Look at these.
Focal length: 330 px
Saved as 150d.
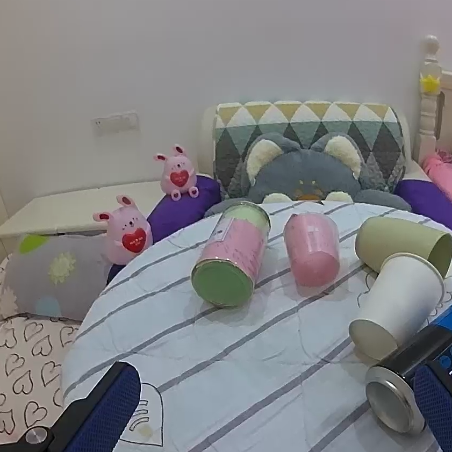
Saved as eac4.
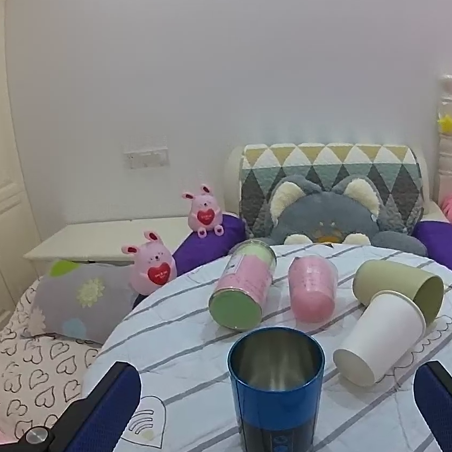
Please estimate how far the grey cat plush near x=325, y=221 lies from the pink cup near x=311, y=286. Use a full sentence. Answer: The grey cat plush near x=325, y=221 and the pink cup near x=311, y=286 sit about 64.9cm from each other.
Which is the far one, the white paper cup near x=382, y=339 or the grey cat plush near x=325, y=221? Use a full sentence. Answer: Ranking the white paper cup near x=382, y=339 and the grey cat plush near x=325, y=221 by depth, the farther comes out as the grey cat plush.
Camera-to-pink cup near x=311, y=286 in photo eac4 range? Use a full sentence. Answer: Looking through the camera, the pink cup near x=311, y=286 in photo eac4 is about 39.3cm away.
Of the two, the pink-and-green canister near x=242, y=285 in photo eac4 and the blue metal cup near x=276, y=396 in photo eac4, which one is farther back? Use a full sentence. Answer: Comparing the pink-and-green canister near x=242, y=285 in photo eac4 with the blue metal cup near x=276, y=396 in photo eac4, the object at greater depth is the pink-and-green canister.
